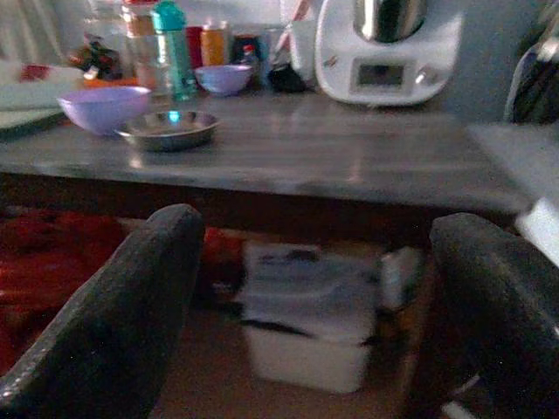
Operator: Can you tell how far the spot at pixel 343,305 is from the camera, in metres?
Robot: Around 0.848 metres.
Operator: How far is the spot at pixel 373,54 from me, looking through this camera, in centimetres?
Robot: Around 69.1 centimetres.
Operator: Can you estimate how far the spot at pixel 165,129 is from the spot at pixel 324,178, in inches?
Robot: Around 11.4 inches.
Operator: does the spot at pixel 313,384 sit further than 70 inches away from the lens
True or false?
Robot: False.
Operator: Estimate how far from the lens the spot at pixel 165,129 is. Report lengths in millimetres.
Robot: Around 538 millimetres.
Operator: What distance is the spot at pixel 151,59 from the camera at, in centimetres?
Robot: Around 75.9 centimetres.
